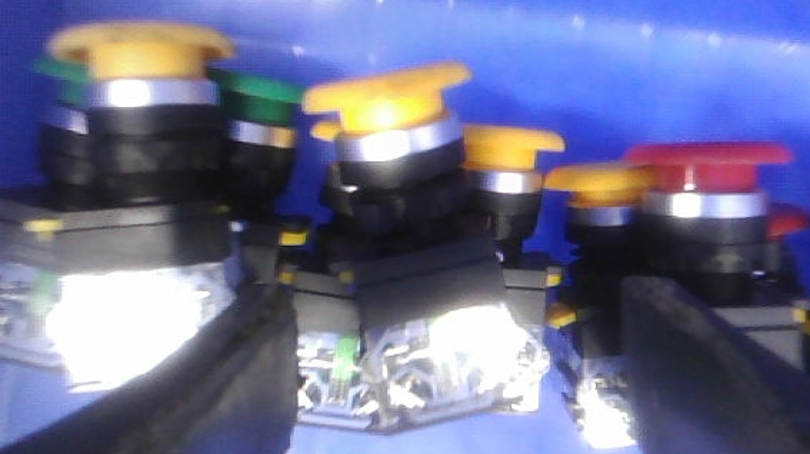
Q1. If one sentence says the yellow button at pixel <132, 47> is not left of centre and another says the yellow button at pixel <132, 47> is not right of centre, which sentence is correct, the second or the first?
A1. the second

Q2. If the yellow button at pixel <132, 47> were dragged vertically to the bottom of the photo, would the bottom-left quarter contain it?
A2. yes

